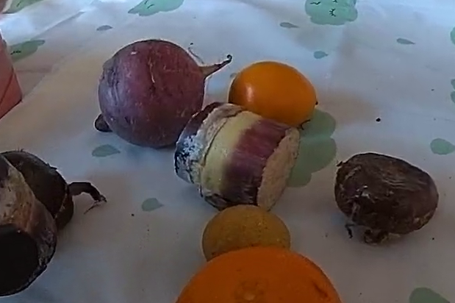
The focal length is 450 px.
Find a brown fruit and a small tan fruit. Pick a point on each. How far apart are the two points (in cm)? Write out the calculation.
Brown fruit: at (387, 196), depth ≈ 15.1 cm
Small tan fruit: at (245, 231), depth ≈ 14.4 cm
Difference in the image plane ≈ 5.0 cm
Depth difference = 15.1 − 14.4 = 0.7 cm
Total distance = √(difference in the image plane² + depth difference²) = √(5.0² + 0.7²) = 5.0 cm
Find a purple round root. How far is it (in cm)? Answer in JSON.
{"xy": [151, 93], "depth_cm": 18.2}
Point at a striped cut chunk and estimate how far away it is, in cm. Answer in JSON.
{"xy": [239, 156], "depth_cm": 16.0}
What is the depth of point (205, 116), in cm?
16.8
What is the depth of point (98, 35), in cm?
32.3
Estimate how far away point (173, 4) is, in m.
0.353
